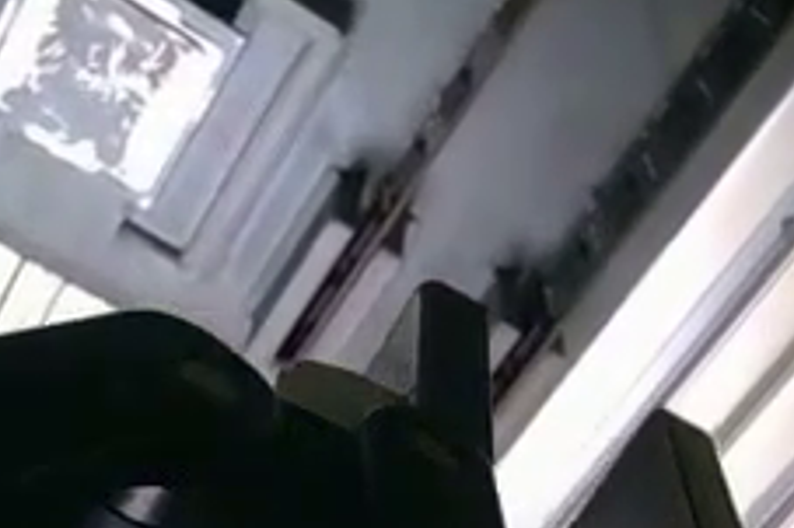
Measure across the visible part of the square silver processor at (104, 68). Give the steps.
Actual span ≈ 3.6 cm
Edge pixels: (8, 11), (197, 124)
Span in the image = √((197 - 8)² + (124 - 11)²) = 220 px
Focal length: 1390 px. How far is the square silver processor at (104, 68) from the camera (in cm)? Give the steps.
Distance = focal length · actual span / span in the image = 1390 · 3.6 / 220 = 22.7 cm
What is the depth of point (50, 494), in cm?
9.1
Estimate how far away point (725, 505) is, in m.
0.14
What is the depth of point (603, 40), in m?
0.25
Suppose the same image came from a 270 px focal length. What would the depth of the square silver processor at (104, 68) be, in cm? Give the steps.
Distance = focal length · actual span / span in the image = 270 · 3.6 / 220 = 4.4 cm
